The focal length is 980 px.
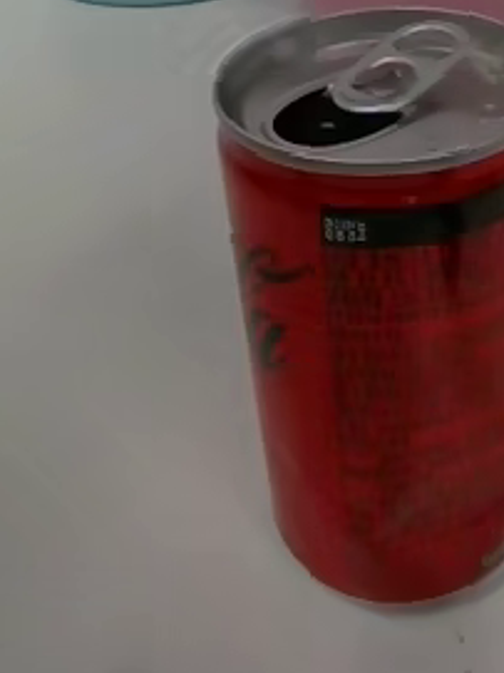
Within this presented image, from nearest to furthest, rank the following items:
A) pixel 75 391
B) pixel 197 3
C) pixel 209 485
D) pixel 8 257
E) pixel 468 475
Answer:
pixel 468 475 < pixel 209 485 < pixel 75 391 < pixel 8 257 < pixel 197 3

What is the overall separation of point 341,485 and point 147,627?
54mm

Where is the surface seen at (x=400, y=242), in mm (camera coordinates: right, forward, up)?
(21, 136, 13)

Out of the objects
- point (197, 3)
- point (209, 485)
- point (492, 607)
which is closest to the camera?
point (492, 607)

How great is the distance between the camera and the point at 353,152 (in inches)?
5.32

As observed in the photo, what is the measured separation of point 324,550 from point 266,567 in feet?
0.066

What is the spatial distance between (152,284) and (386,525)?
128 mm

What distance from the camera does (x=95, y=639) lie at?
199mm

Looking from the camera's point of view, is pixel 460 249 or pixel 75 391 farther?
pixel 75 391

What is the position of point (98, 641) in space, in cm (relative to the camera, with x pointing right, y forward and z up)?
(-3.0, 19.8, -5.9)

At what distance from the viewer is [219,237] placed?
29.8cm

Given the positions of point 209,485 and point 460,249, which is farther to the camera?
point 209,485

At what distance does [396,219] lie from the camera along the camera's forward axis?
133 millimetres

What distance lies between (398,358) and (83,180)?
20.7 centimetres

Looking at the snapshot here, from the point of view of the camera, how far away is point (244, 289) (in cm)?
16.1

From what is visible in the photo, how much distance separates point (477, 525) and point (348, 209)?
78mm

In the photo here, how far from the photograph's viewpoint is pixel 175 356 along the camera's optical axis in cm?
25.9

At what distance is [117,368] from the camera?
258mm

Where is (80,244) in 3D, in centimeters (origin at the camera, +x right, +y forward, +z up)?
(-5.3, 30.3, 2.9)

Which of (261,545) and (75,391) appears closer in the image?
(261,545)

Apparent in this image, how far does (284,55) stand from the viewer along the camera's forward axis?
0.517 feet

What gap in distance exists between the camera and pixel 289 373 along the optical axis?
162mm

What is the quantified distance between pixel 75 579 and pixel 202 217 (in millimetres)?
134
